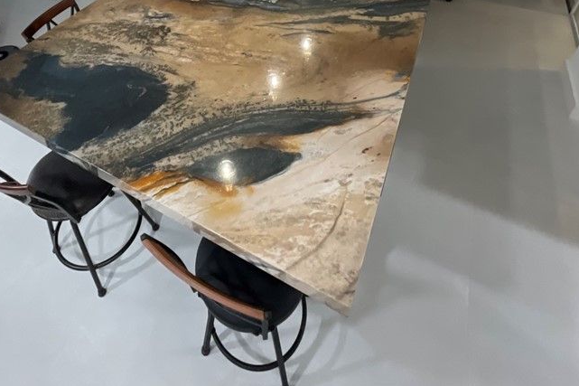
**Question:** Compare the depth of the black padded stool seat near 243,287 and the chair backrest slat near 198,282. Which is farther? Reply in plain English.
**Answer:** Between the black padded stool seat near 243,287 and the chair backrest slat near 198,282, the object deeper in the scene is the black padded stool seat.

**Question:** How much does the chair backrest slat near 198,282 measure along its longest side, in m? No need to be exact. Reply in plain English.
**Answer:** Taking its longest dimension, the chair backrest slat near 198,282 measures about 0.4 meters.

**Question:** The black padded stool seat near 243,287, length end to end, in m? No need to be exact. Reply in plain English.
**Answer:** The longest visible dimension of the black padded stool seat near 243,287 is 0.3 meters.

